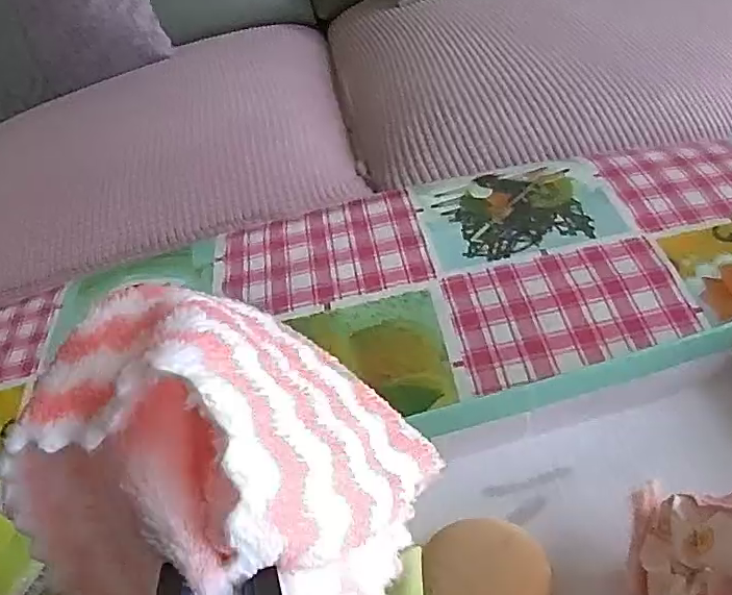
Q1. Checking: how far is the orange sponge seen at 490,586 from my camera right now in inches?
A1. The camera's distance to the orange sponge seen at 490,586 comes out to 7.7 inches.

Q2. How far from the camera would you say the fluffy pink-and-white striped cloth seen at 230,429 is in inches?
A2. From the viewpoint of this photo, the fluffy pink-and-white striped cloth seen at 230,429 is 4.4 inches away.

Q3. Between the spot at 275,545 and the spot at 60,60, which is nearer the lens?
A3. Of the spot at 275,545 and the spot at 60,60, the one nearer the lens is the spot at 275,545.

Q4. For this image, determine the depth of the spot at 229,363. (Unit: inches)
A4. The spot at 229,363 has a depth from the camera of 4.9 inches.

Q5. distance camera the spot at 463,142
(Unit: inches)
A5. The spot at 463,142 appears at a camera distance of 19.0 inches.

